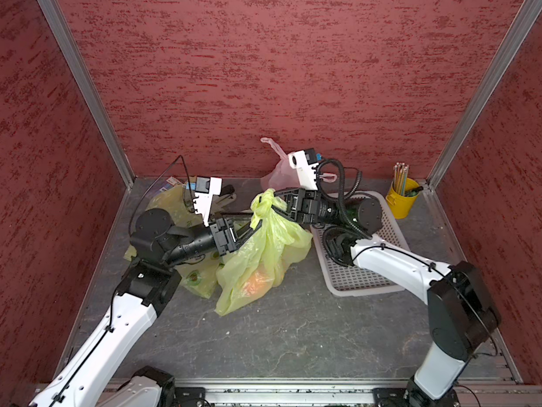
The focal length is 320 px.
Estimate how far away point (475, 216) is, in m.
1.028
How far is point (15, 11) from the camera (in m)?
0.703
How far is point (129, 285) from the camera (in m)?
0.521
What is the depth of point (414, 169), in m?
1.227
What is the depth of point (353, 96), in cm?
98.5
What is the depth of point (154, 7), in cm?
80.0
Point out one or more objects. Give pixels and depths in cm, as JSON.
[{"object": "colored pencils bundle", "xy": [401, 169], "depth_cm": 102.4}, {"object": "yellow pencil cup", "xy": [402, 206], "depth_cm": 107.1}]
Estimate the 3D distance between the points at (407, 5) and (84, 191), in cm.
103.6
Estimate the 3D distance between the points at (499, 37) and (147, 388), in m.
1.216
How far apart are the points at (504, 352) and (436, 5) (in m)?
0.948
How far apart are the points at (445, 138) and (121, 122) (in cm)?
112.7
